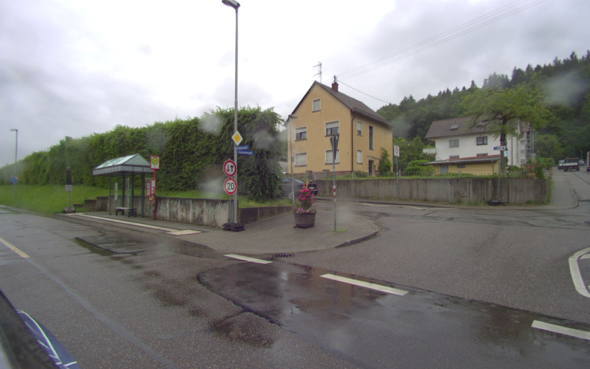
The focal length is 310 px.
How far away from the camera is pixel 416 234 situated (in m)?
8.87

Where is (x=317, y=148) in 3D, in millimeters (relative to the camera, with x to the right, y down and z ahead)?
(2353, -3574, 31742)

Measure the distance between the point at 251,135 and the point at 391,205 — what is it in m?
8.71

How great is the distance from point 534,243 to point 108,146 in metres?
25.2

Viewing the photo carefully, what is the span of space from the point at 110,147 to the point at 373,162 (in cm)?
2410

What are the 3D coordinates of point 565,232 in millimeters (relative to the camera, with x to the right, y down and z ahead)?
(7174, 1241, 8336)

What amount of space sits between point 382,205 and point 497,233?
28.1 feet

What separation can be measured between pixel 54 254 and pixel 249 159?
7.67 meters

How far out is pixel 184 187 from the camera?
1773 centimetres

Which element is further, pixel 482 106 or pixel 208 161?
pixel 482 106

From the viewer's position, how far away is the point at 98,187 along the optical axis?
25.4 m

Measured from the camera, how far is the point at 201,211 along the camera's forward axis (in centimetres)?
1230

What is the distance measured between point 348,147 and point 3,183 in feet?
226

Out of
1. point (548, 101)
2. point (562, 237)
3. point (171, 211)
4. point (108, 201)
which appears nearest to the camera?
point (562, 237)

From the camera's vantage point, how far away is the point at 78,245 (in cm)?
860

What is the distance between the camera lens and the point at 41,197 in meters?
29.8

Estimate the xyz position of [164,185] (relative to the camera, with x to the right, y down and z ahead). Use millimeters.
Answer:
(-8100, 48, 19097)

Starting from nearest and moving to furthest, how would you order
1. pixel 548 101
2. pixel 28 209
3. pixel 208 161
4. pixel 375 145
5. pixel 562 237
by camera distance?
pixel 562 237, pixel 208 161, pixel 548 101, pixel 28 209, pixel 375 145

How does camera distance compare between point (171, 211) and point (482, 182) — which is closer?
point (171, 211)

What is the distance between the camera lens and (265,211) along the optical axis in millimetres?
12569

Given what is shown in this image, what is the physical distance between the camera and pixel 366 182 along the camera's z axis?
1963cm

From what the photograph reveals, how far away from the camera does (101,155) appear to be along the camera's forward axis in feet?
78.2

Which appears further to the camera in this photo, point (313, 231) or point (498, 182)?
point (498, 182)
